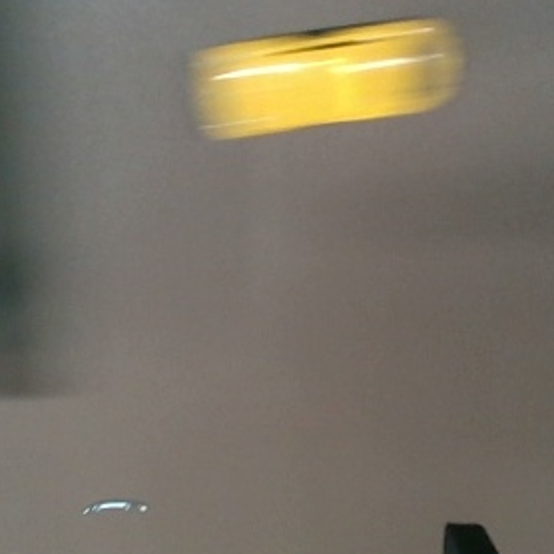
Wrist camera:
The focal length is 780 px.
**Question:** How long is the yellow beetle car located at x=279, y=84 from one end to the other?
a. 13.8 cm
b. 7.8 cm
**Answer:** a

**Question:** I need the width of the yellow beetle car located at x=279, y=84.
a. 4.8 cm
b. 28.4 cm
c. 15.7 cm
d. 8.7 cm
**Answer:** a

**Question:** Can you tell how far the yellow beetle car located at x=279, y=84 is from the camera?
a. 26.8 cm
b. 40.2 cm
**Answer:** b

